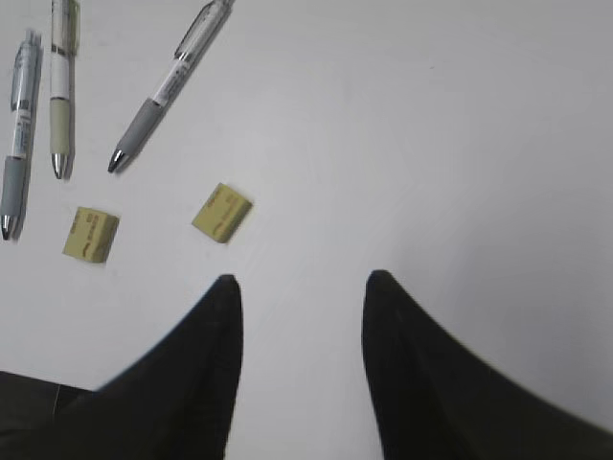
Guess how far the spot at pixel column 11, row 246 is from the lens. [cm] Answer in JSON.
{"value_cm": 30.0}
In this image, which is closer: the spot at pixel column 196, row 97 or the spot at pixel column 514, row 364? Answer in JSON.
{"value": "spot at pixel column 514, row 364"}
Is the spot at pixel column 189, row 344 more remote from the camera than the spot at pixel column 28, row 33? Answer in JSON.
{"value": false}
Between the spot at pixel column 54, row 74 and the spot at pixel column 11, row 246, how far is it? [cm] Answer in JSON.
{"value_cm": 11.4}
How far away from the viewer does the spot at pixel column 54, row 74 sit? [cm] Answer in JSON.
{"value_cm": 30.8}
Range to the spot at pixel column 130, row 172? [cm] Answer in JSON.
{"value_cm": 29.7}
